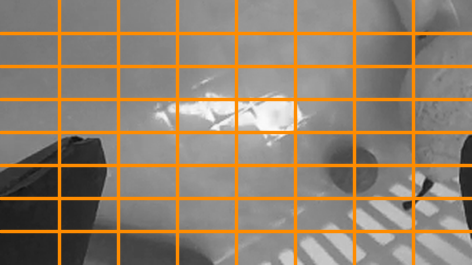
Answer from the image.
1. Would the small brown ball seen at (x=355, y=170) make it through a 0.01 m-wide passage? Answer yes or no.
no
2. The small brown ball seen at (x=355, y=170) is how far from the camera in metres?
0.345 m
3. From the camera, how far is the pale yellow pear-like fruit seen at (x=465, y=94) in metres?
0.307 m
